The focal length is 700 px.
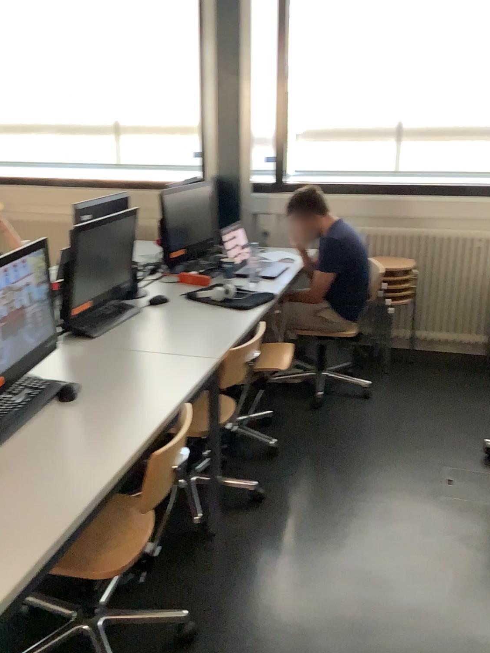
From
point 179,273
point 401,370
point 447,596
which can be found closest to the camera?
point 447,596

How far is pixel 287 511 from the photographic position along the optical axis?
114 inches

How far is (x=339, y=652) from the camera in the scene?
83.6 inches

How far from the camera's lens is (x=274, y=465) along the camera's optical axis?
328 cm

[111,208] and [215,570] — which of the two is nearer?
[215,570]

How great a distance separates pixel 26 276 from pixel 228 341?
0.85 m

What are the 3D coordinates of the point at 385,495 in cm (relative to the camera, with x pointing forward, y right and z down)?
(302, 61, 73)

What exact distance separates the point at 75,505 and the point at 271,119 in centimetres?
360

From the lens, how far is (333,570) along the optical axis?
251 centimetres

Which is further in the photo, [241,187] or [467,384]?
[241,187]

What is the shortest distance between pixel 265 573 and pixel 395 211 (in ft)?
9.34

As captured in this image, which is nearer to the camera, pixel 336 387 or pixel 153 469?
pixel 153 469

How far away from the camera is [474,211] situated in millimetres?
4489

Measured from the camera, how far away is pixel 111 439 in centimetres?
190

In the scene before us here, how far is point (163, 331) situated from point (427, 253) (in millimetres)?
2410

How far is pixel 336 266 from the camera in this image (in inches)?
148

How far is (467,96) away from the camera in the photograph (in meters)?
4.50

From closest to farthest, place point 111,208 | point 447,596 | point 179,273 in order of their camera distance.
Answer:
point 447,596, point 111,208, point 179,273

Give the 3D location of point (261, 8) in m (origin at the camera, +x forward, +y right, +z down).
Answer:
(4.40, 0.10, -1.99)

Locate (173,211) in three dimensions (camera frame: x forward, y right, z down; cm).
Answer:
(380, -39, -63)

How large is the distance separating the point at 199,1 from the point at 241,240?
5.06 feet

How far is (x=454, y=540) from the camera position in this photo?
270 centimetres

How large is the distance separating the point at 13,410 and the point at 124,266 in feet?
3.39
